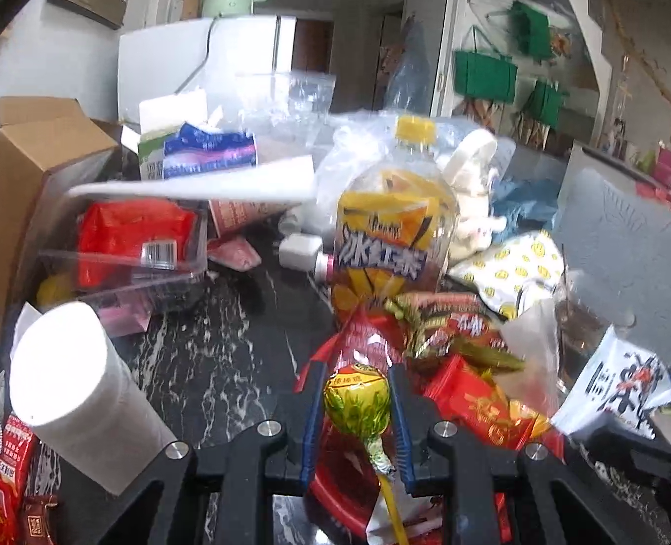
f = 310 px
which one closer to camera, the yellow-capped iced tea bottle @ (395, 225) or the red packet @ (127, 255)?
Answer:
It looks like the yellow-capped iced tea bottle is nearer.
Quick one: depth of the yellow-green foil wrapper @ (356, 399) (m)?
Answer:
Somewhere near 0.096 metres.
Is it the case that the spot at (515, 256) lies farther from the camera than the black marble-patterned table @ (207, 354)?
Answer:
yes
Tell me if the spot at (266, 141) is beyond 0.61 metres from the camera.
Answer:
no
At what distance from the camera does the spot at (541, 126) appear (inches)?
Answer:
70.8 inches from the camera.
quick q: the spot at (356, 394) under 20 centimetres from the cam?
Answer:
yes
